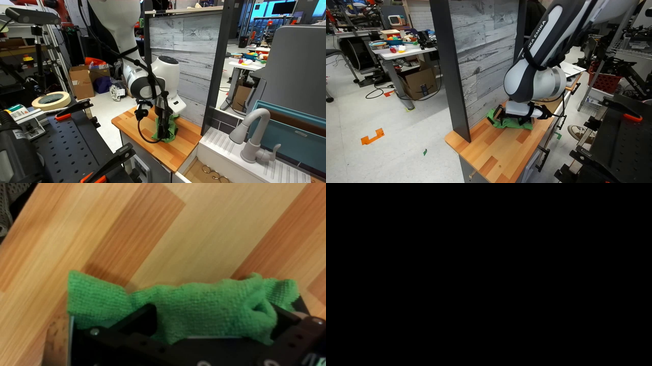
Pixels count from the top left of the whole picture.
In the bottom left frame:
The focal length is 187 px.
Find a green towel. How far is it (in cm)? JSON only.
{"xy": [196, 307], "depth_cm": 11.6}
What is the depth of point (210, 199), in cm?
12.3
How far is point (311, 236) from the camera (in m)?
0.136
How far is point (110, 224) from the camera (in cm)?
12.1
